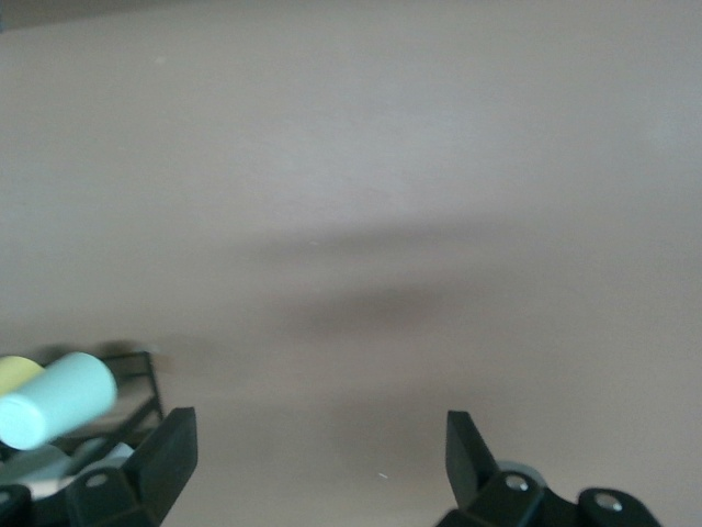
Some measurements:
Q: Which object, the spot at pixel [453, 455] or the spot at pixel [612, 291], has more distance to the camera?
Options: the spot at pixel [453, 455] | the spot at pixel [612, 291]
A: the spot at pixel [612, 291]
Q: What's the depth of the spot at pixel [580, 486] in this frame?
Options: 33 cm | 99 cm | 57 cm
A: 57 cm
Q: Which is nearer to us in this shot, the spot at pixel [57, 429] or the spot at pixel [342, 327]?
Options: the spot at pixel [342, 327] | the spot at pixel [57, 429]
A: the spot at pixel [57, 429]
